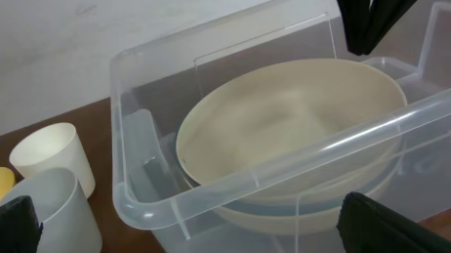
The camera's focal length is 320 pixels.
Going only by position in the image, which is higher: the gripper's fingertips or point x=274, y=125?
In the image, point x=274, y=125 appears higher than the gripper's fingertips.

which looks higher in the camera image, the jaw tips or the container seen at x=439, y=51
In the camera image, the container seen at x=439, y=51 appears higher than the jaw tips.

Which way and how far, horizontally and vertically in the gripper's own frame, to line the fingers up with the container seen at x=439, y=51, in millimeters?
Move the gripper 291 millimeters right and 39 millimeters down.

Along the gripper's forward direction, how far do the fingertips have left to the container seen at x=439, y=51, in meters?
0.287 meters from the fingertips.

